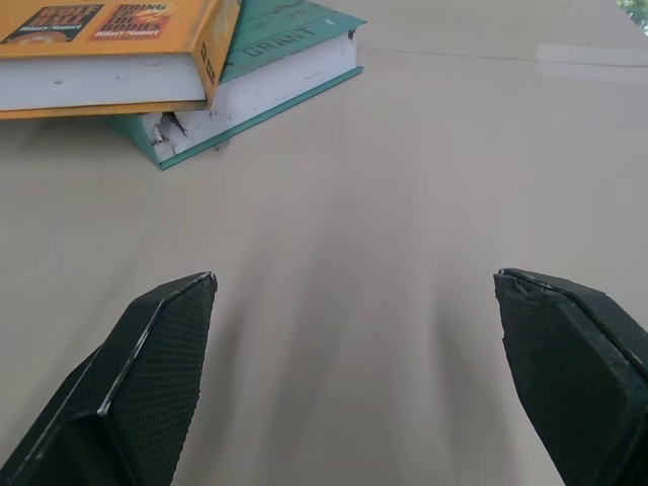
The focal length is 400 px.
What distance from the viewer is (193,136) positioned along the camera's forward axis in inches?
8.76

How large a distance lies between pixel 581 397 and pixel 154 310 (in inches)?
2.97

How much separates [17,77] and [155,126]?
62 millimetres

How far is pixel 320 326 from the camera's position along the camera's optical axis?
14.6 cm

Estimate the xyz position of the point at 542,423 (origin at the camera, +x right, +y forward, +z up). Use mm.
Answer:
(44, 77, -35)

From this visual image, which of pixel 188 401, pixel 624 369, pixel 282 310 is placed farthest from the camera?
pixel 282 310

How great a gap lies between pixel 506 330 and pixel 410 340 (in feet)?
0.168

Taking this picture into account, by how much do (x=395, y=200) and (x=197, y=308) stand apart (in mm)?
127

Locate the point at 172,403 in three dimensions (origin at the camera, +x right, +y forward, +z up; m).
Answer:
(-0.027, 0.073, -0.029)

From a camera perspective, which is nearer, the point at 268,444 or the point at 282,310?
the point at 268,444

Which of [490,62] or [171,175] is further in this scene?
[490,62]

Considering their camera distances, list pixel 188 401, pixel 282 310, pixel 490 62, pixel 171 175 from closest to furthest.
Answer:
pixel 188 401
pixel 282 310
pixel 171 175
pixel 490 62

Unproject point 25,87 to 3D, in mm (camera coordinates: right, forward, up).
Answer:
(-138, 186, 75)

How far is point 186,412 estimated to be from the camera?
79 millimetres

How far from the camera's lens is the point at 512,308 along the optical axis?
0.297 feet

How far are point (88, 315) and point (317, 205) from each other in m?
0.108

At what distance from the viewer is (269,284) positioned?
0.159m

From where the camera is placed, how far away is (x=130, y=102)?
19.1 cm

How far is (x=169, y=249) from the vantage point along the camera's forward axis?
175 mm

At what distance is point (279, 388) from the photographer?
0.130 m

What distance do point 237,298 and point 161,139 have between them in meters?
0.108

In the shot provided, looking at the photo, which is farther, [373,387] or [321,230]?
[321,230]

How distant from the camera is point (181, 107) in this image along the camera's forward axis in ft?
0.623
